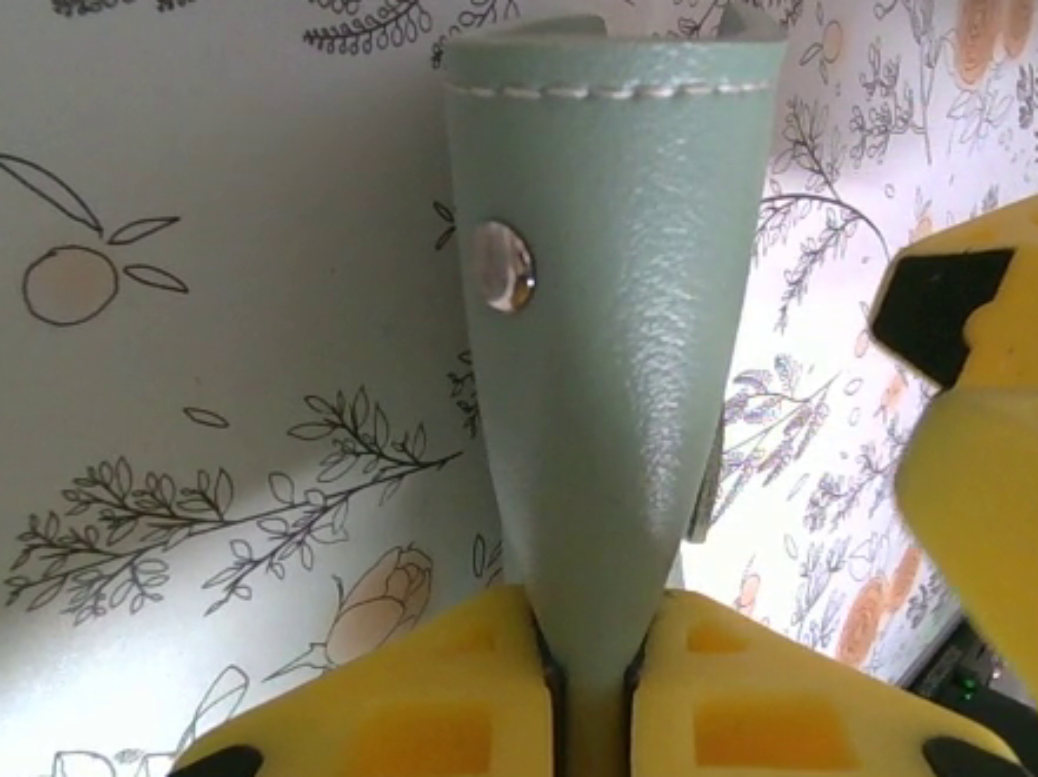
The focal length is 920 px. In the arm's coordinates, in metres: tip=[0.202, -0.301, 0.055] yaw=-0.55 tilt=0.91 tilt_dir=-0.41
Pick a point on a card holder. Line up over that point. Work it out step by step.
Card holder: pixel (608, 328)
Where the gripper would land: (336, 508)
Gap right in the picture ≈ -0.012 m, after correcting for the viewing angle (in raw pixels, the point is right of the landing spot)
Gap up in the picture ≈ 0.040 m
Picture right, in the arm's axes = (cos(yaw), sin(yaw)) = (cos(-0.55), sin(-0.55)) = (0.853, -0.523)
Picture up, in the arm's axes = (-sin(yaw), cos(yaw)) = (0.523, 0.853)
Move = gap right × picture right + gap up × picture up = -0.012 × (0.853, -0.523) + 0.040 × (0.523, 0.853) = (0.011, 0.040) m
Target = tip + move = (0.202, -0.301) + (0.011, 0.040) = (0.213, -0.261) m
Length of the move = √(0.011² + 0.040²) = 0.041 m
Lined up before moving (within 0.02 m)? 0.041 ≥ 0.02, so no
